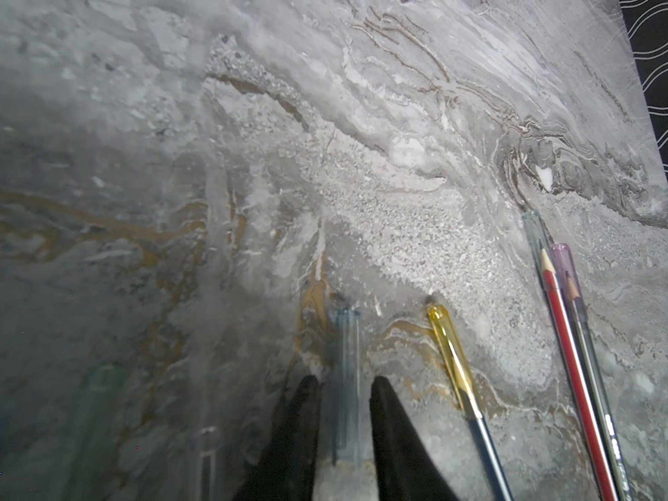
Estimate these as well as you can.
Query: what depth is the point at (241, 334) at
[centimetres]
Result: The distance from the camera to the point at (241, 334) is 8.8 centimetres.
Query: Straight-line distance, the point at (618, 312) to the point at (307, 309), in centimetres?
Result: The segment joining the point at (618, 312) and the point at (307, 309) has a length of 24.0 centimetres.
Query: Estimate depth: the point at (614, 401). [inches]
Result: From the lens, the point at (614, 401) is about 7.0 inches away.
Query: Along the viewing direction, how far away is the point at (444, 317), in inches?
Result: The point at (444, 317) is at a depth of 4.9 inches.
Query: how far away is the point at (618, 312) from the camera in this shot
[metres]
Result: The point at (618, 312) appears at a camera distance of 0.198 metres.
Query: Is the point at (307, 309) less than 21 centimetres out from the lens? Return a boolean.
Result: True
